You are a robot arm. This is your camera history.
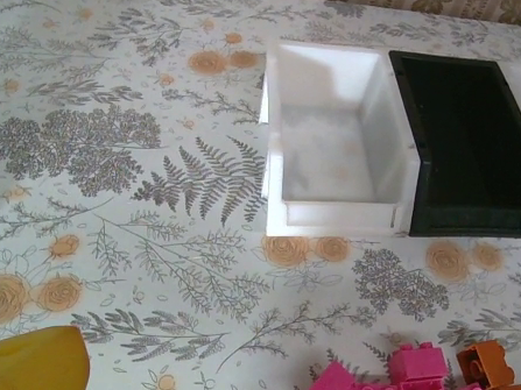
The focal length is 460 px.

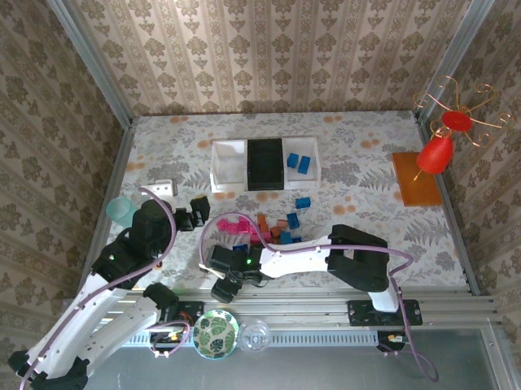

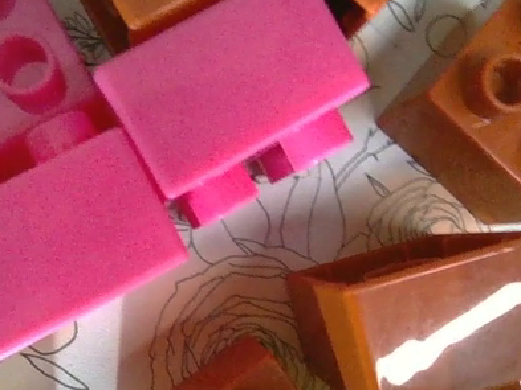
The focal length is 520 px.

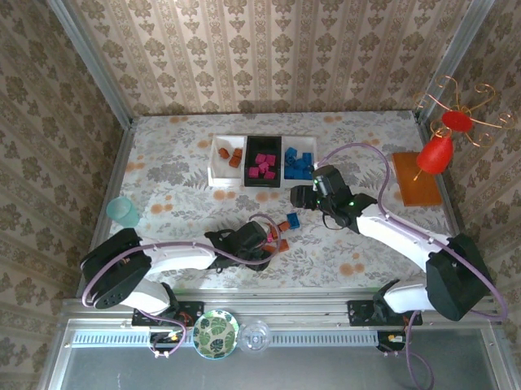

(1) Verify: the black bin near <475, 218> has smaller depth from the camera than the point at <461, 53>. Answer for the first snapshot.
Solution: Yes
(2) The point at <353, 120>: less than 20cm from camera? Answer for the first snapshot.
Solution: No
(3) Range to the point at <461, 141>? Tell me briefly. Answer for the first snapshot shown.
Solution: The camera is 47.7cm from the point at <461, 141>.
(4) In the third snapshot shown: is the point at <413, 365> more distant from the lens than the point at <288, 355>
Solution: No
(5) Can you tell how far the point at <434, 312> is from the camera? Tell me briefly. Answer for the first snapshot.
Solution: 36.9cm, roughly.
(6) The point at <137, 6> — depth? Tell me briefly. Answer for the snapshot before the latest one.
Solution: About 6.6cm.
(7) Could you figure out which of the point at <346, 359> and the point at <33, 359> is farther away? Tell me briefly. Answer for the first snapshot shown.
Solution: I think the point at <346, 359>.
